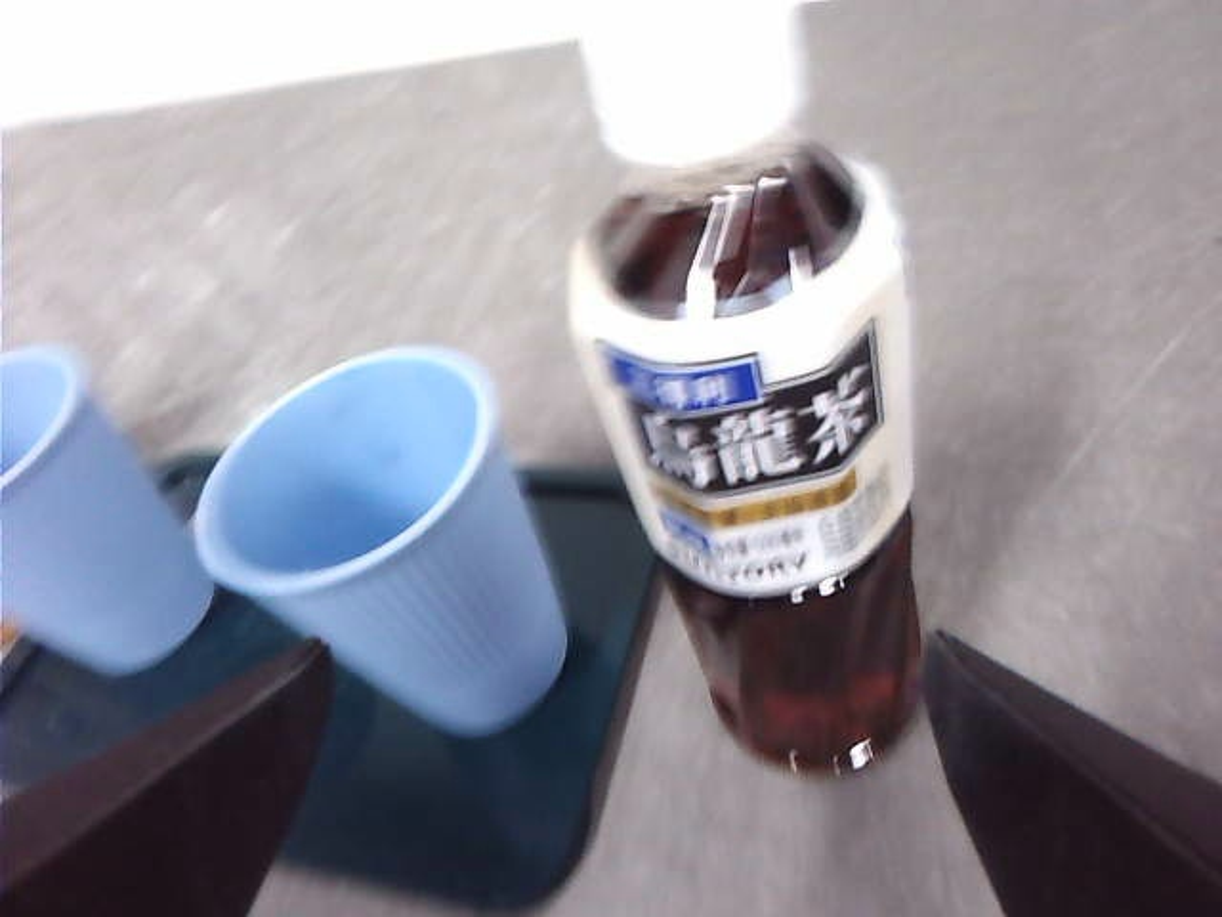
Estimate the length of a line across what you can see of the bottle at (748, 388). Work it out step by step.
Physical span ≈ 6.0 cm
Edge pixels: (593, 393), (910, 383)
Span in pixels = √((910 − 593)² + (393 − 383)²) = 317 px
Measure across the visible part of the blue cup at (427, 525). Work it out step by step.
Physical span ≈ 10.7 cm
Edge pixels: (262, 416), (563, 616)
Span in pixels = √((563 − 262)² + (616 − 416)²) = 361 px
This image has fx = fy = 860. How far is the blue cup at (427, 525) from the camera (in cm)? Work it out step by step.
Depth = focal length × physical span / span in pixels = 860 × 10.7 / 361 = 25.5 cm
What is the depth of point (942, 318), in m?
0.36
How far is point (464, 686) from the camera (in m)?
0.25
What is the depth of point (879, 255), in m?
0.14
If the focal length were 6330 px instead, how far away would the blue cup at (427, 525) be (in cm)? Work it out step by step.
Depth = focal length × physical span / span in pixels = 6330 × 10.7 / 361 = 187.6 cm
